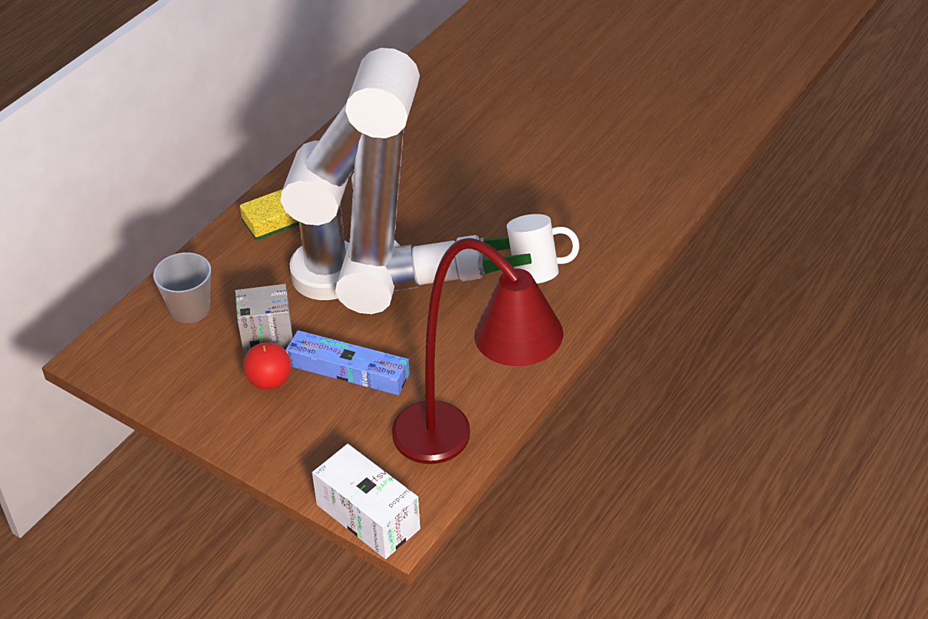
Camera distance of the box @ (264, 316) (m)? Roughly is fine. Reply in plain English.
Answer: The depth of the box @ (264, 316) is 2.1 m.
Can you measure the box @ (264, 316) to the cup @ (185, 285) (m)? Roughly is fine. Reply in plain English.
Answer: Measured in 3D, the distance from the box @ (264, 316) to the cup @ (185, 285) is 0.2 m.
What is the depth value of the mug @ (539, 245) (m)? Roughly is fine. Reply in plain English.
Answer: The mug @ (539, 245) has a depth from the camera of 2.1 m.
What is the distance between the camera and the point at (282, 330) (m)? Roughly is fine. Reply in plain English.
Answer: The z-distance from the camera to the point at (282, 330) is 2.1 m.
